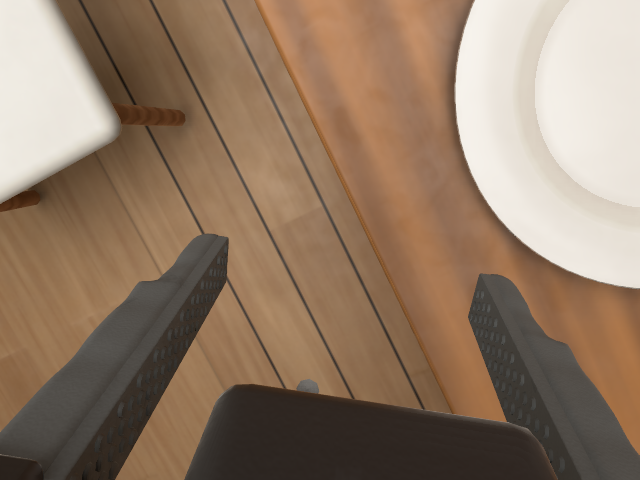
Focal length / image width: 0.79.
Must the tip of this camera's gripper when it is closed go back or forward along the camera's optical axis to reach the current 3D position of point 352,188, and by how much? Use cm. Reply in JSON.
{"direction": "forward", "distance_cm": 18.7}

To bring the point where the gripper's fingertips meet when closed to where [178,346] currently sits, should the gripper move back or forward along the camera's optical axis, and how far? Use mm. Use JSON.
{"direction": "back", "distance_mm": 46}

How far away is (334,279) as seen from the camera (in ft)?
3.782

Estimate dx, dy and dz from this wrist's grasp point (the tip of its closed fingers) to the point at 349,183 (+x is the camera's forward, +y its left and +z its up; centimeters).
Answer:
(18.7, -1.1, 5.2)

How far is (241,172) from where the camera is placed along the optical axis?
44.40 inches

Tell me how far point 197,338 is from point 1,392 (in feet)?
1.852

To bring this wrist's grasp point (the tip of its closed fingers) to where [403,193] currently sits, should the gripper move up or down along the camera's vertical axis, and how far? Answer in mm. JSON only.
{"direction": "up", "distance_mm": 44}

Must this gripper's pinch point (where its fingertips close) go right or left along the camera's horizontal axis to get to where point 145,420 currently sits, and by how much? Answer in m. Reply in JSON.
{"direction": "left", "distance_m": 0.047}

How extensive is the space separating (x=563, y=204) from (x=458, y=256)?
0.075 m

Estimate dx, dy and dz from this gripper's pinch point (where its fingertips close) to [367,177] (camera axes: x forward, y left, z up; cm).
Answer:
(18.5, -2.3, 5.5)

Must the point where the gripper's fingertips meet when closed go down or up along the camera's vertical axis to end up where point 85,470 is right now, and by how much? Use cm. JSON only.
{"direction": "down", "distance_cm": 2.4}

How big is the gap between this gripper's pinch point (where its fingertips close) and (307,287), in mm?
1002

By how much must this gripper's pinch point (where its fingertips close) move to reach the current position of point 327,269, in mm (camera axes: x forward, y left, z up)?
(982, -7, -54)

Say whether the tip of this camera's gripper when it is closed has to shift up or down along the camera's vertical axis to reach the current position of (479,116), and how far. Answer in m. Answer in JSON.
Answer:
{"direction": "up", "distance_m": 0.090}

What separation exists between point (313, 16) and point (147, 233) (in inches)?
37.24

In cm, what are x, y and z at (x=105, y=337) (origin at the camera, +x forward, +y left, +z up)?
(10.6, 4.5, -2.0)

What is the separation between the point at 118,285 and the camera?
1.220 m

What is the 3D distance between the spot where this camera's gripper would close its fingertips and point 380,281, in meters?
0.984

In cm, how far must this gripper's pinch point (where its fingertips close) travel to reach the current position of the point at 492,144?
19.8

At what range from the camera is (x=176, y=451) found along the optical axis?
51.04 inches
